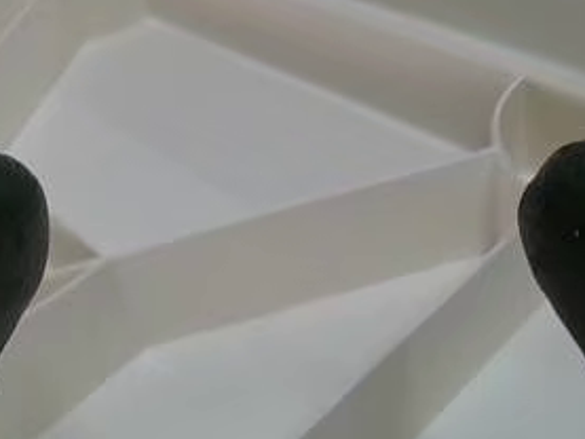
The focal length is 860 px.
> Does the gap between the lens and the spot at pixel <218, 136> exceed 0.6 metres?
no
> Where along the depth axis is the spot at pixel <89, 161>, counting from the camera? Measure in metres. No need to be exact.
approx. 0.27 metres
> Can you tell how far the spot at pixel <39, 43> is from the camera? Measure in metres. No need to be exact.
approx. 0.31 metres
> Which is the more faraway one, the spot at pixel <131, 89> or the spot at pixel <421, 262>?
the spot at pixel <131, 89>
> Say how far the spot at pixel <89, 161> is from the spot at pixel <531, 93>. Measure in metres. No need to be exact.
approx. 0.13 metres
